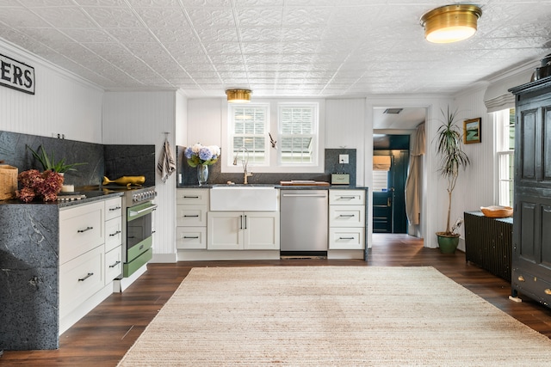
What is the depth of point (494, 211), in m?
4.332
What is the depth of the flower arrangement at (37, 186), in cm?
271.3
